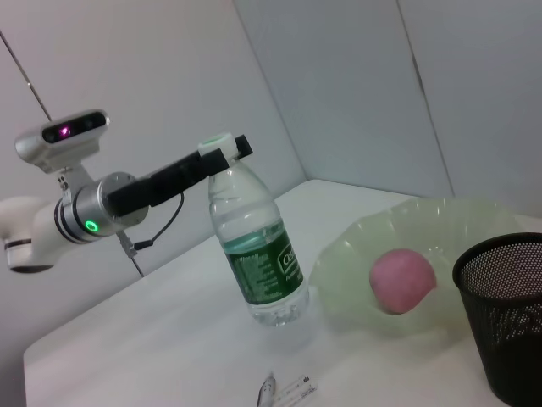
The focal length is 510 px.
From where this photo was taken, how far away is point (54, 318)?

34.1 inches

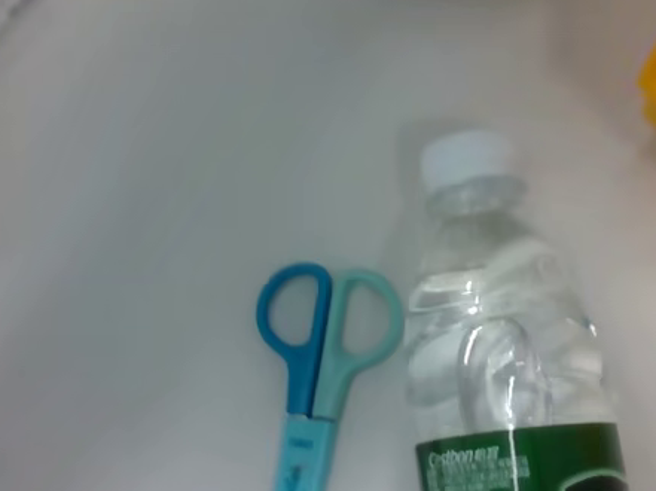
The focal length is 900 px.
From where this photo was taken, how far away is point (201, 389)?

12.9 inches

